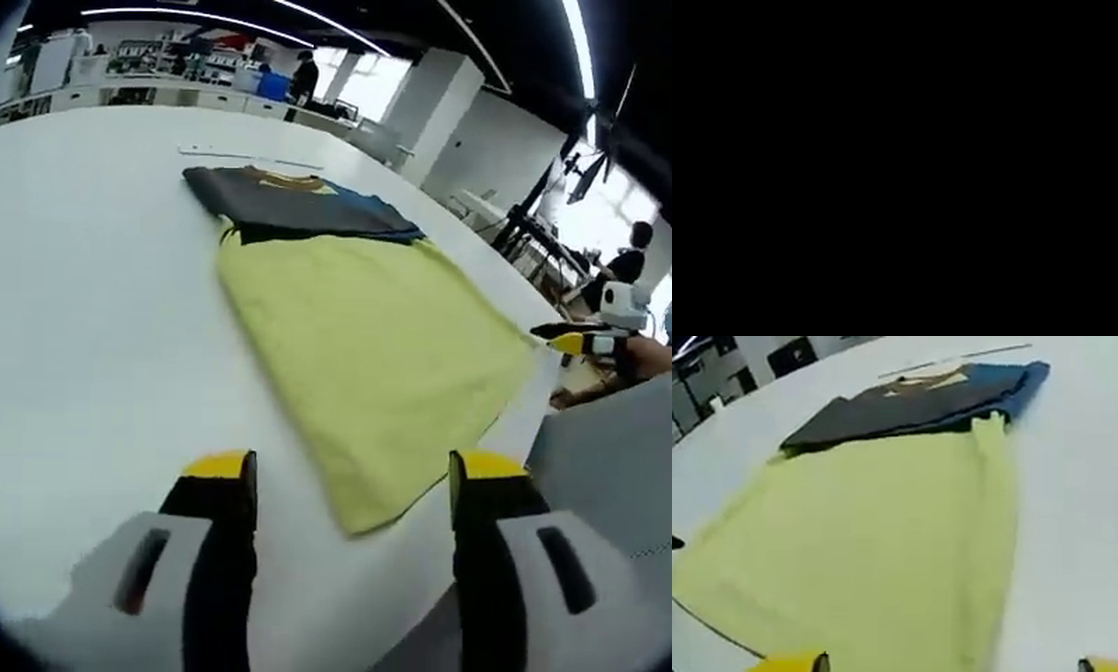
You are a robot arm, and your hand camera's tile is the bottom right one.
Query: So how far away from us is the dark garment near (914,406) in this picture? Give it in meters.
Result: About 0.386 meters
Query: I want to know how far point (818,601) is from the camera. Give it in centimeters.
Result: About 20.2 centimeters
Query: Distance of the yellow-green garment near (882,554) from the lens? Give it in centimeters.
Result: About 21.3 centimeters
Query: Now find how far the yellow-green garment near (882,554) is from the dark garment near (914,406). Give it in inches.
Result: About 8.9 inches
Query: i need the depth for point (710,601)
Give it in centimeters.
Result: About 25.1 centimeters
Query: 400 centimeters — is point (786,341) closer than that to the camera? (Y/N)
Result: Y
